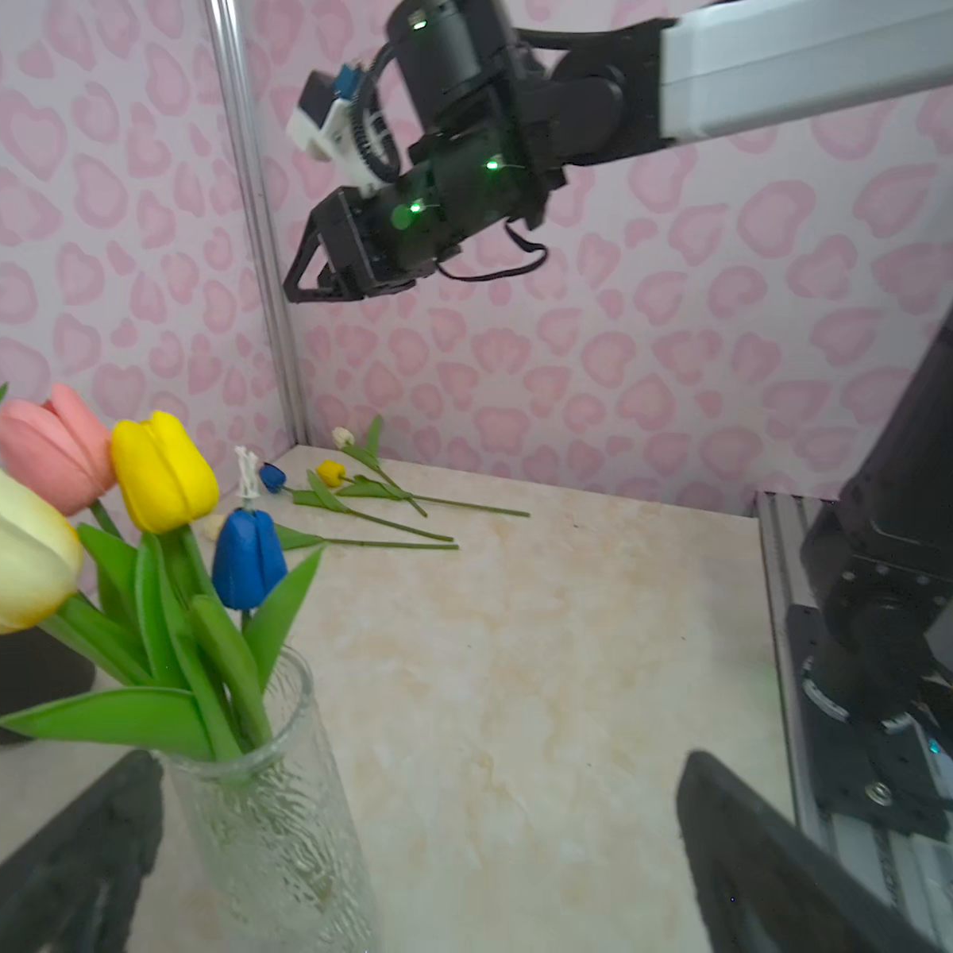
Query: Edge to edge, how wide is the blue tulip seen at (250, 567), in cm?
Result: 3.0
Query: Let me know the depth of the blue tulip seen at (250, 567). Give it in cm.
Result: 23.3
